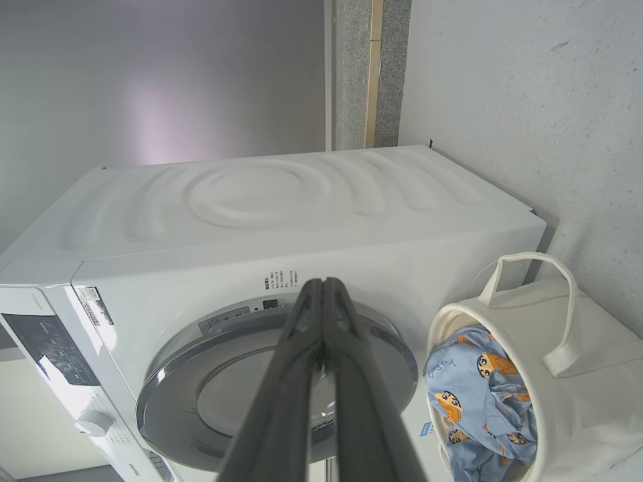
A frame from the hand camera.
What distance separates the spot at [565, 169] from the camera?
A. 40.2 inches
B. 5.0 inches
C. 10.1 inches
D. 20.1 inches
D. 20.1 inches
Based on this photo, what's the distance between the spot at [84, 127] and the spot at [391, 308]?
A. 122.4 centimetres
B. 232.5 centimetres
A. 122.4 centimetres
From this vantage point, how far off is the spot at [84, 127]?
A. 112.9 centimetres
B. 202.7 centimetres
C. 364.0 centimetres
A. 112.9 centimetres
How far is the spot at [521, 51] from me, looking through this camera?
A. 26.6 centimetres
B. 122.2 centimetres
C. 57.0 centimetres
C. 57.0 centimetres
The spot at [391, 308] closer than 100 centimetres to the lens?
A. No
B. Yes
B. Yes
